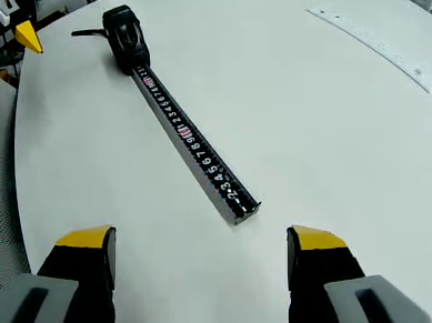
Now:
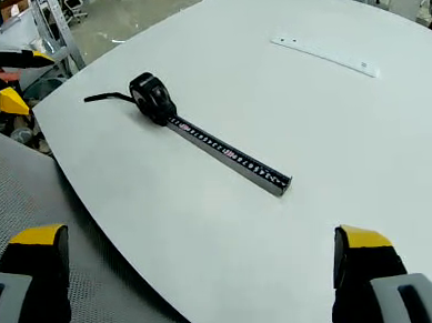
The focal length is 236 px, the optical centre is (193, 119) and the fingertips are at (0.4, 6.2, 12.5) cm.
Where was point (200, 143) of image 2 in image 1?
[156, 108]
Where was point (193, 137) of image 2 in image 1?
[152, 97]
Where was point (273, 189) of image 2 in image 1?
[226, 210]
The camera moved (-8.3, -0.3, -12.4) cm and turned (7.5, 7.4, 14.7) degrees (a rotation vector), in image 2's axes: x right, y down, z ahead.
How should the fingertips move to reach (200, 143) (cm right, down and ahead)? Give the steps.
Same point in image 1: (156, 108)
Lens distortion: small
Without the rotation = (156, 108) rotated by (-7.5, -7.4, -14.7) degrees = (126, 153)
Shift in x = 126 - 200 = -74 px
Pixels from centre = 126 - 193 = -67 px
Depth = (focal length * move right - pixels from centre * move ahead) / shift = (236 * (-8.3) - (-67) * (-12.4)) / (-74) = (-1958.8 - 830.8) / (-74) = -2789.6 / (-74) = 37.7 cm
Right of the camera = (x - centre x) * depth / focal length = (200 - 193) * 37.7 / 236 = 1.1 cm
Down from the camera = (y - centre y) * depth / focal length = (143 - 119) * 37.7 / 236 = 3.8 cm
Offset = (right, down, depth) - fingertips = (1.1, 3.8, 37.7) - (0.4, 6.2, 12.5) = (0.7, -2.4, 25.2) cm
Between the fingers? no
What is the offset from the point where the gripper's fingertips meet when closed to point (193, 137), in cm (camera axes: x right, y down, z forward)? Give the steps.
Same point in image 1: (152, 97)
Lens distortion: small
Without the rotation = (152, 97) rotated by (-7.5, -7.4, -14.7) degrees = (120, 143)
Shift in x = 120 - 193 = -73 px
Pixels from centre = 120 - 193 = -73 px
Depth = (focal length * move right - pixels from centre * move ahead) / shift = (236 * (-8.3) - (-73) * (-12.4)) / (-73) = (-1958.8 - 905.2) / (-73) = -2864 / (-73) = 39.2 cm
Right of the camera = (x - centre x) * depth / focal length = (193 - 193) * 39.2 / 236 = 0.0 cm
Down from the camera = (y - centre y) * depth / focal length = (137 - 119) * 39.2 / 236 = 3.0 cm
Offset = (right, down, depth) - fingertips = (0.0, 3.0, 39.2) - (0.4, 6.2, 12.5) = (-0.4, -3.2, 26.7) cm
Between the fingers? no
